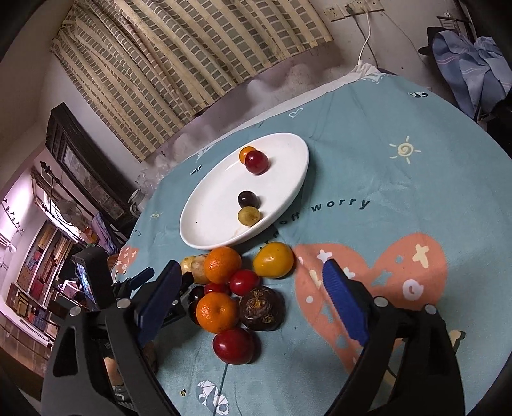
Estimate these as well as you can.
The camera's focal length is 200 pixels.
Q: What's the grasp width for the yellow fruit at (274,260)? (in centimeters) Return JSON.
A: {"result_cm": 4}
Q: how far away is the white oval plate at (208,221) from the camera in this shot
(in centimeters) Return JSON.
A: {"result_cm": 35}
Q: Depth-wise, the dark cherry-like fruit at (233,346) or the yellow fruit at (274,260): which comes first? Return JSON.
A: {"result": "dark cherry-like fruit"}
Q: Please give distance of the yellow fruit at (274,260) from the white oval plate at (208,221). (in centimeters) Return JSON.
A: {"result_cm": 19}
